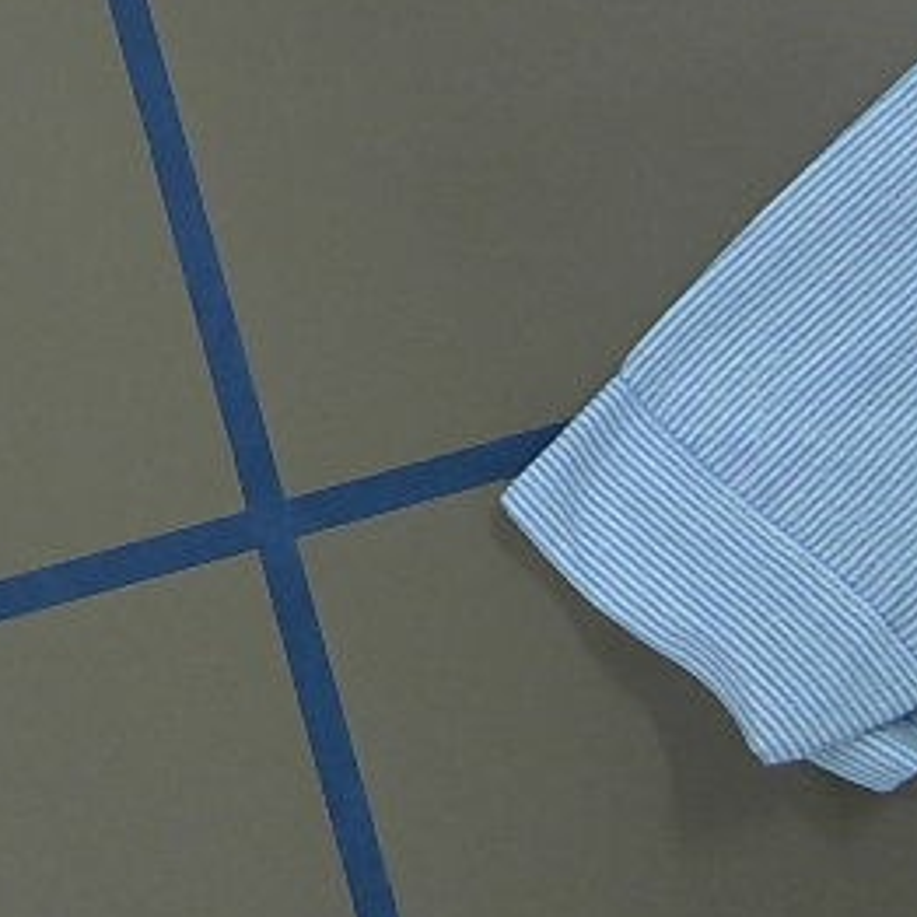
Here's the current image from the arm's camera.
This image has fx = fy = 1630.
- Would nudging the camera leftward bring the cuff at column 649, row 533 closer to the middle of the view?
= no
- To move the cuff farther from the frame's centre, would a right or left pan of the camera help?
= left
